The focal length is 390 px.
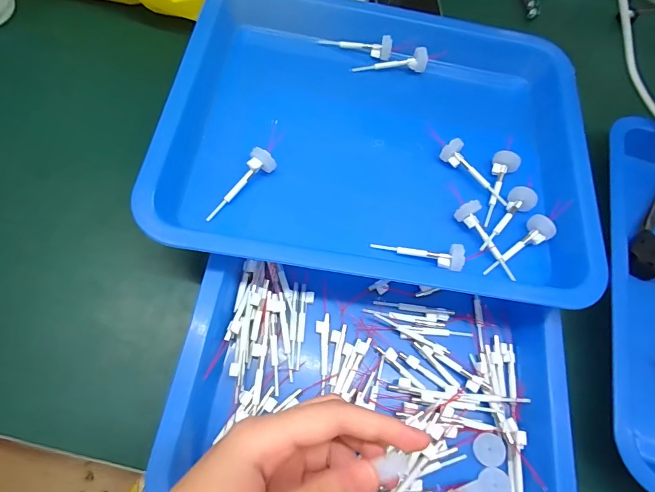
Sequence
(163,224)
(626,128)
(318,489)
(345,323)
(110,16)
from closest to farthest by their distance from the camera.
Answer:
(318,489) → (163,224) → (345,323) → (626,128) → (110,16)

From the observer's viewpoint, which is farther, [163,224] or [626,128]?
[626,128]

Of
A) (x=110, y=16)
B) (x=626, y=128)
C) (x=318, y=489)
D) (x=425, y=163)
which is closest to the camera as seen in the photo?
(x=318, y=489)

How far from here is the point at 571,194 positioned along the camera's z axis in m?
0.300

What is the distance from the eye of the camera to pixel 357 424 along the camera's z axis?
175mm

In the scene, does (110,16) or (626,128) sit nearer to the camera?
(626,128)

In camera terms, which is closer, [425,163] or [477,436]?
[477,436]

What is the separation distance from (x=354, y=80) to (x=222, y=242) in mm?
194

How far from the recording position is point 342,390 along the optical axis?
27.6cm

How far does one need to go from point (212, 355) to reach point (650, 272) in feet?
1.195

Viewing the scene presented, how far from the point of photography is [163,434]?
234 millimetres

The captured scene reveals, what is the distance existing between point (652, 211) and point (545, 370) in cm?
21.4

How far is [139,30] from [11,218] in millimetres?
374

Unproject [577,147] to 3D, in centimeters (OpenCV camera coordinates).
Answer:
(20.4, -8.0, 31.7)

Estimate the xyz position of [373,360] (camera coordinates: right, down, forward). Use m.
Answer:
(0.034, 0.084, 0.286)

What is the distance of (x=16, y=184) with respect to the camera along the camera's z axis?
0.608 m

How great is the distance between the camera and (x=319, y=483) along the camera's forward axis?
16.0 centimetres

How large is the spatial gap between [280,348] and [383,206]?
13.8 centimetres

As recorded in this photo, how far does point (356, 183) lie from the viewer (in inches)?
12.69

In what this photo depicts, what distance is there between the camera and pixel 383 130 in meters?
0.338

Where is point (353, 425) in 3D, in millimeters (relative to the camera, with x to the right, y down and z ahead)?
(12, 81, 175)

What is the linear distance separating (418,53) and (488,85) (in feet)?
0.234

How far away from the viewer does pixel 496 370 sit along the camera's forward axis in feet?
0.962
